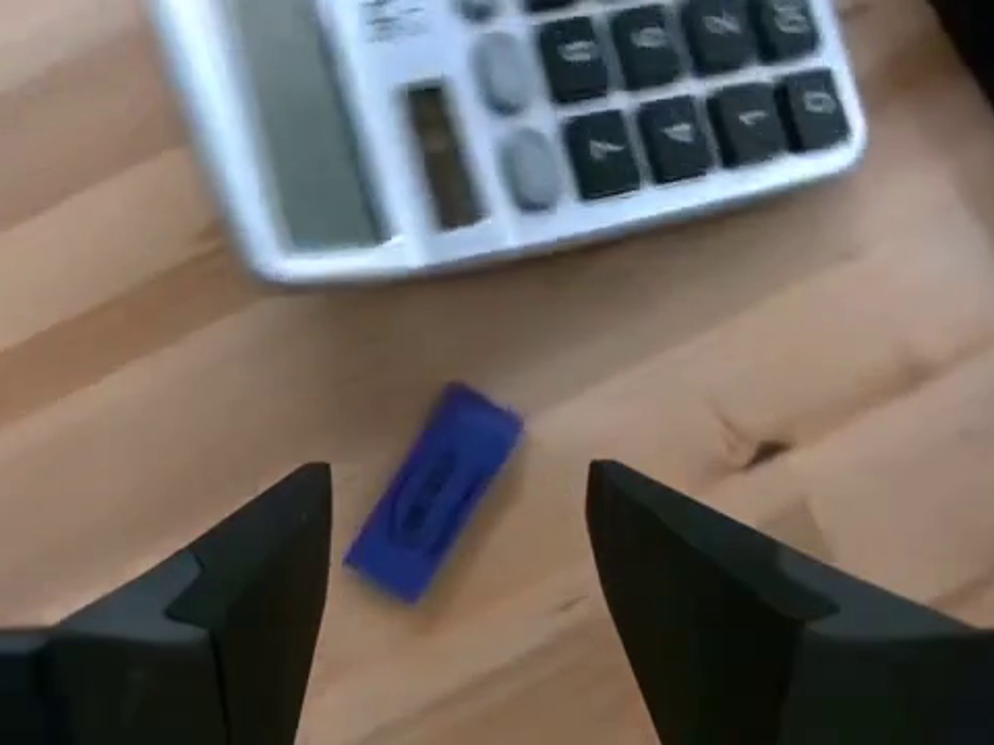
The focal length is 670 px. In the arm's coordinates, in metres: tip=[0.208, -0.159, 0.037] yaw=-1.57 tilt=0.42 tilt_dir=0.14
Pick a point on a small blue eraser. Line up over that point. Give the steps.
Small blue eraser: pixel (433, 491)
Going straight down, the gripper lands at: (463, 463)
Gap right in the image ~ -0.007 m
Gap up in the image ~ -0.007 m
Image right, in the arm's axes = (cos(yaw), sin(yaw)) = (cos(-1.57), sin(-1.57)) = (0.001, -1.000)
Image up, in the arm's axes = (-sin(yaw), cos(yaw)) = (1.000, 0.001)
Move = gap right * image right + gap up * image up = -0.007 * (0.001, -1.000) + (-0.007) * (1.000, 0.001) = (-0.007, 0.007) m
Target = tip + move = (0.208, -0.159) + (-0.007, 0.007) = (0.201, -0.152) m
Distance to move = sqrt((-0.007)**2 + 0.007**2) = 0.010 m
Lined up before the move (within 0.02 m)? 0.010 < 0.02, so yes
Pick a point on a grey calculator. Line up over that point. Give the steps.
Grey calculator: pixel (506, 114)
Going straight down, the gripper lands at: (463, 463)
Gap right in the image ~ 0.009 m
Gap up in the image ~ 0.072 m
Image right, in the arm's axes = (cos(yaw), sin(yaw)) = (cos(-1.57), sin(-1.57)) = (0.001, -1.000)
Image up, in the arm's axes = (-sin(yaw), cos(yaw)) = (1.000, 0.001)
Move = gap right * image right + gap up * image up = 0.009 * (0.001, -1.000) + 0.072 * (1.000, 0.001) = (0.072, -0.009) m
Target = tip + move = (0.208, -0.159) + (0.072, -0.009) = (0.280, -0.168) m
Distance to move = sqrt(0.072**2 + (-0.009)**2) = 0.073 m
Lined up before the move (within 0.02 m)? 0.073 >= 0.02, so no
